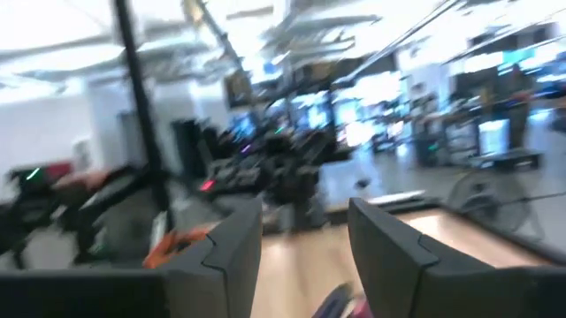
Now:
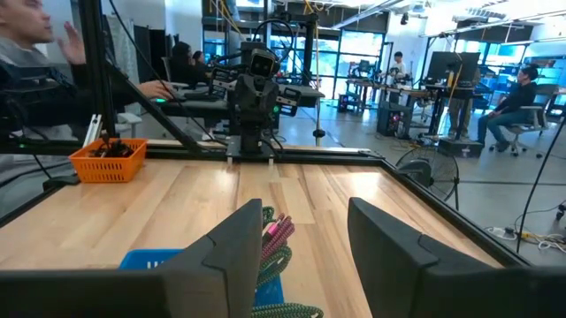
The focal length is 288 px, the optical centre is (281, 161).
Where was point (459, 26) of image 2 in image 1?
[471, 44]
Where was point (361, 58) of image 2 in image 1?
[380, 99]
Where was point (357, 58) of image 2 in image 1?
[377, 99]
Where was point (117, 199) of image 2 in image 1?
hidden
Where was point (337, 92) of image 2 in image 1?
[365, 135]
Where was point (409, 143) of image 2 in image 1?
[457, 169]
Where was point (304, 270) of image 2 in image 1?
out of view
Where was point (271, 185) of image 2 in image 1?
[332, 252]
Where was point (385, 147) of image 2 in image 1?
[432, 179]
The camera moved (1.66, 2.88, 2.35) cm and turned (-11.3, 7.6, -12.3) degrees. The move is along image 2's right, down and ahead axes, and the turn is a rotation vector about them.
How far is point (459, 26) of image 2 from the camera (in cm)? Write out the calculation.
Match in image 1: (471, 44)
Lens distortion: small
Without the rotation = (471, 44) rotated by (11.3, -7.6, 12.3) degrees = (460, 27)
Parallax in x = 460 − 459 = 1 px, too small to triangulate
Estimated depth ≈ 477.3 cm
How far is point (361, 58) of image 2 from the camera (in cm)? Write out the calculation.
Match in image 1: (380, 99)
Lens distortion: small
Without the rotation = (380, 99) rotated by (11.3, -7.6, 12.3) degrees = (360, 60)
Parallax in y = 60 − 58 = 2 px, too small to triangulate
Estimated depth ≈ 510.1 cm
